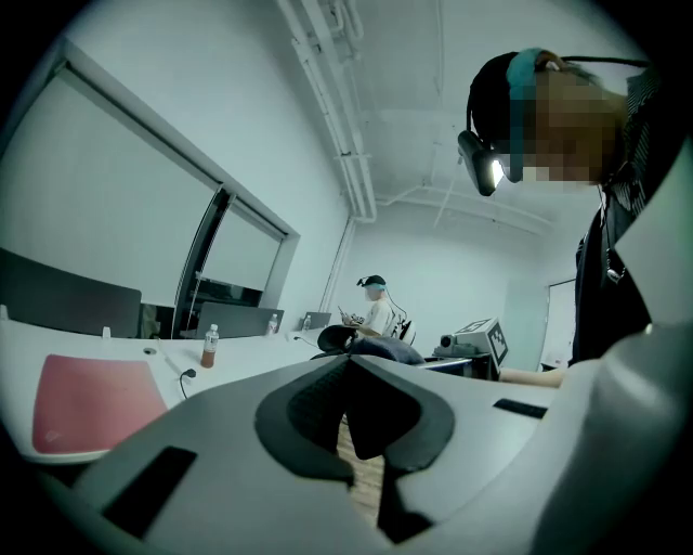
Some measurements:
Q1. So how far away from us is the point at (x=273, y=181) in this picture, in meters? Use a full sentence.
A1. The depth of the point at (x=273, y=181) is 1.088 meters.

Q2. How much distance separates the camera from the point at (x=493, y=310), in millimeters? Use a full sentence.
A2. The point at (x=493, y=310) has a depth from the camera of 1995 millimeters.

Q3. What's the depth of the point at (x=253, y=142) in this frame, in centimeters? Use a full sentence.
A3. Looking through the camera, the point at (x=253, y=142) is about 82.0 centimeters away.

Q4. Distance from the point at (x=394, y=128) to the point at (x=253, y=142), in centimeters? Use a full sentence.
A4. Between the point at (x=253, y=142) and the point at (x=394, y=128), the distance is 175.2 centimeters.

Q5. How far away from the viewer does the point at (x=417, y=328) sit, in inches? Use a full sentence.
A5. In this image, the depth of the point at (x=417, y=328) is roughly 87.5 inches.

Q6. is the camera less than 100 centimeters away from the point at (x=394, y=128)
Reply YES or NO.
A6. NO

